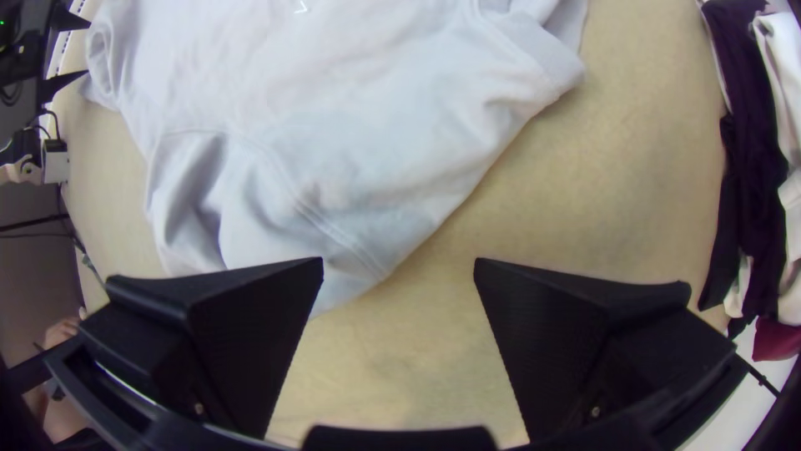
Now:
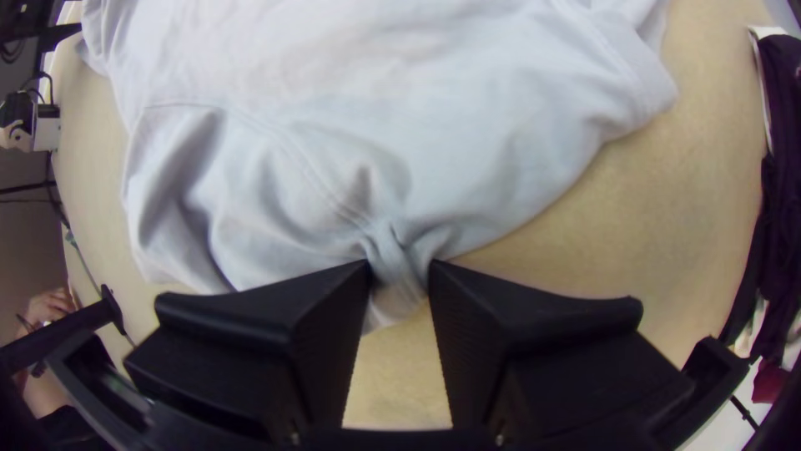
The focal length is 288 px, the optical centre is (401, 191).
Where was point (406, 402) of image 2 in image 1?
[392, 365]
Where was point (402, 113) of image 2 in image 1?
[356, 122]
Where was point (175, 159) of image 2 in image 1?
[189, 175]
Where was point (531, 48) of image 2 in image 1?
[451, 56]
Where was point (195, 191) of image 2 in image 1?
[207, 199]
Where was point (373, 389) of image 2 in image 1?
[362, 354]
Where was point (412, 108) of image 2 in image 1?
[363, 118]
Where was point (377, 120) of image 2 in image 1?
[339, 130]
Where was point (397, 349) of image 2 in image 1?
[376, 312]
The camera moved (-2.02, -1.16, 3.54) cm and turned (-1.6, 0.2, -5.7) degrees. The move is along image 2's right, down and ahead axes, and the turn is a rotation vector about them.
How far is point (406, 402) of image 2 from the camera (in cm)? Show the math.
In image 1: (392, 365)
Lens distortion: too large to triangulate
Estimated depth ~ 12.9 cm
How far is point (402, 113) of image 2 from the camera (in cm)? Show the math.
In image 1: (356, 122)
Lens distortion: small
With the camera's turn undone = (356, 122) rotated by (1.6, -0.2, 5.7) degrees = (362, 109)
Disparity in x = 362 - 402 = -40 px
Pixels from centre = 362 - 401 = -39 px
Depth = (focal length * move right - pixels from centre * move ahead) / disparity = (288 * (-2.02) - (-39) * 3.54) / (-40) = (-581.76 - (-138.06)) / (-40) = -443.7 / (-40) = 11.1 cm
